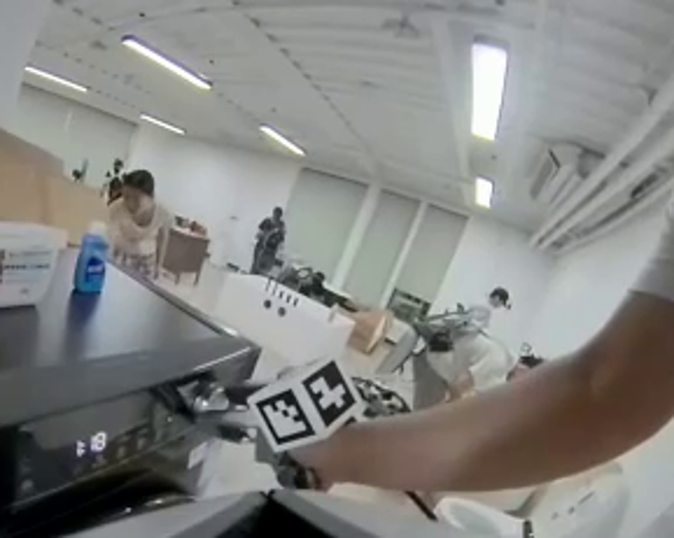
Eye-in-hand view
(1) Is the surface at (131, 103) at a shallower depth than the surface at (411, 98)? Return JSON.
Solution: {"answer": false}
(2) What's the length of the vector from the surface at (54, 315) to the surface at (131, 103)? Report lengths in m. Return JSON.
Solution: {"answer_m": 5.49}
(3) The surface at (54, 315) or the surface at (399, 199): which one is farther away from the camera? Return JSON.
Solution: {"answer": "surface at (399, 199)"}
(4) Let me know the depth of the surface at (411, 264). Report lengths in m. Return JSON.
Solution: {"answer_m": 4.99}
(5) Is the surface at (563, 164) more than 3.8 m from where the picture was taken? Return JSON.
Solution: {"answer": false}
